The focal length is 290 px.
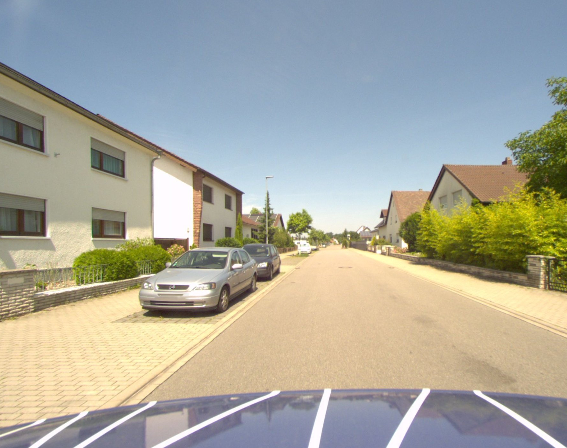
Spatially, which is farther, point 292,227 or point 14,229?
point 292,227

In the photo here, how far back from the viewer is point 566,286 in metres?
7.68

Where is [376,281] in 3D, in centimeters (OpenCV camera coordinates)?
(405, 244, 1184)

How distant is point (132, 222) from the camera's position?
1529 centimetres

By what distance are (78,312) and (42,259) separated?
452 centimetres

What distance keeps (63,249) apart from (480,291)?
1449cm

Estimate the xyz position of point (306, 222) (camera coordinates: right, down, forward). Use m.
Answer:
(2.81, -0.10, 31.90)

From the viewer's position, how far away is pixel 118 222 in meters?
14.6

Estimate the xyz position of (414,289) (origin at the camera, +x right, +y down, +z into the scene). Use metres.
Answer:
(4.68, 2.32, 9.62)

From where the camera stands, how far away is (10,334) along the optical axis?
20.0 feet

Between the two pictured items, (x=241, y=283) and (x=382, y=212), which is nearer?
(x=241, y=283)

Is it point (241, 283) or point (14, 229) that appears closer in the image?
point (241, 283)

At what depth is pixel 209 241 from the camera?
77.5ft

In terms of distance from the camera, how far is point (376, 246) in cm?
3690

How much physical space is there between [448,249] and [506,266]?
15.6 ft

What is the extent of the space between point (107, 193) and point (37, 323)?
815 cm

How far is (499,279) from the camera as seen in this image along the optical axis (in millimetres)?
9461

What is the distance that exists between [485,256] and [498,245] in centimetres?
135

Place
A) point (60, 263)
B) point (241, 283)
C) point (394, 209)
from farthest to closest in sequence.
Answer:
point (394, 209) > point (60, 263) > point (241, 283)

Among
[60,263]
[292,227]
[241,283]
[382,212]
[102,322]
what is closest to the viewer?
[102,322]

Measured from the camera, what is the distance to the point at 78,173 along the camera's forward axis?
12.5 metres

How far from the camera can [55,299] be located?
7.58 metres

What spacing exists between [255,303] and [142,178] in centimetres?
1084
